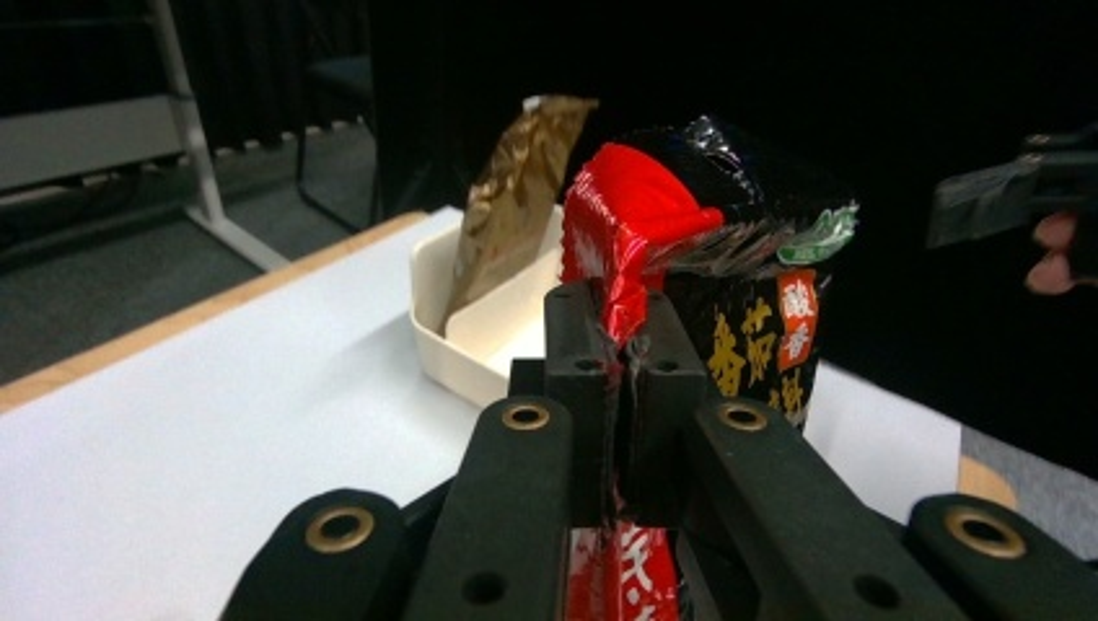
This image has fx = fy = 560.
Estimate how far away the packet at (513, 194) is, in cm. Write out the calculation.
Real span ~ 13.6 cm
Edge pixels: (470, 302), (554, 96)
Span in pixels = sqrt((554 - 470)**2 + (302 - 96)**2) = 222 px
Distance = focal length * real span / span in pixels = 560 * 13.6 / 222 = 34.3 cm
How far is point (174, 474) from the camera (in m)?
0.31
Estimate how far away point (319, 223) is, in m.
1.77
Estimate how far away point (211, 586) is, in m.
0.27
